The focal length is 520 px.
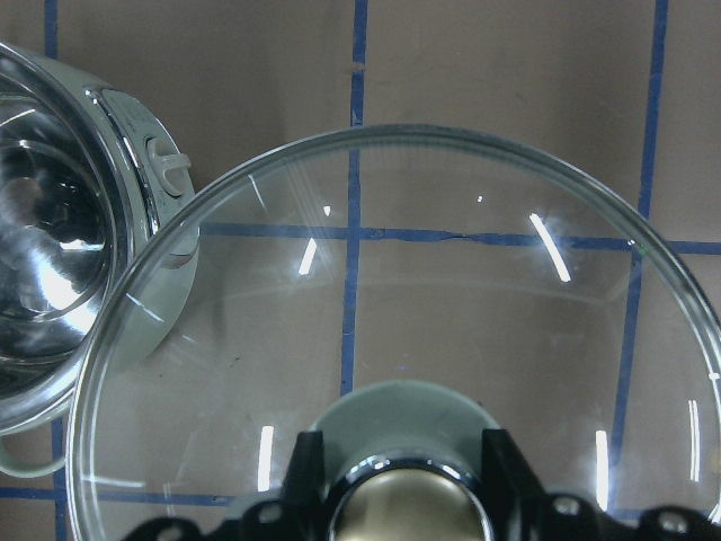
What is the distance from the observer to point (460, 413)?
5.98 inches

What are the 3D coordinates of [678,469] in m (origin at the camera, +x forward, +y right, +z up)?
(0.439, 0.264, -0.172)

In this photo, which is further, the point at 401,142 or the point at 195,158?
the point at 195,158

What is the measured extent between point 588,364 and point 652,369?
0.053 meters

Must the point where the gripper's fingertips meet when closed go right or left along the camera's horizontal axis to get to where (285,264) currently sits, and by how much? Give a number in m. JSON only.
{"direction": "left", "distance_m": 0.069}

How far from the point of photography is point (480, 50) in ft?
1.341

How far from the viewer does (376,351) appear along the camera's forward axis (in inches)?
17.24

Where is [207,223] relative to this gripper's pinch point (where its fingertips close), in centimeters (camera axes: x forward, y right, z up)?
(5.1, -7.5, 7.8)

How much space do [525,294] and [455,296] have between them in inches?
2.30

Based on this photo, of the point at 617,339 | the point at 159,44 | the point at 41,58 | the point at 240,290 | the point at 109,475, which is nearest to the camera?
the point at 109,475

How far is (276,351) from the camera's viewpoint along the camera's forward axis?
1.382 ft

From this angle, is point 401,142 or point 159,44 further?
point 159,44

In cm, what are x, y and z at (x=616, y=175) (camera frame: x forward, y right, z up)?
(42.1, 20.2, 7.4)

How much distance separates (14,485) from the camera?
1.475ft

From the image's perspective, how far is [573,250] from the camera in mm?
426

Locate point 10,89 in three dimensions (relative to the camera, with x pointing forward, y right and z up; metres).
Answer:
(0.320, -0.221, 0.110)

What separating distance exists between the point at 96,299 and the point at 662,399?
46.2cm

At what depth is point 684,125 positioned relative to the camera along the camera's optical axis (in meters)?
0.416

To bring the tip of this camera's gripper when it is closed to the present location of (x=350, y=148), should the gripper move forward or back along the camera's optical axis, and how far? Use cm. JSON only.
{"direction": "forward", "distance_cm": 4.5}

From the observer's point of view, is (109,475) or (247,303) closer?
(109,475)

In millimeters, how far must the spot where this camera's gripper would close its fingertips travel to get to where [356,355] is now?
279

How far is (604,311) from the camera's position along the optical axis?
43.5 cm

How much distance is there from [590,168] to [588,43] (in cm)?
9.7

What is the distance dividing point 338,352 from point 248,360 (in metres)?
0.077

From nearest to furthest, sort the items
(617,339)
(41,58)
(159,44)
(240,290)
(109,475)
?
(109,475) → (41,58) → (240,290) → (159,44) → (617,339)

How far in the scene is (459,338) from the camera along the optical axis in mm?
437

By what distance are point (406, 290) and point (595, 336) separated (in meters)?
0.163
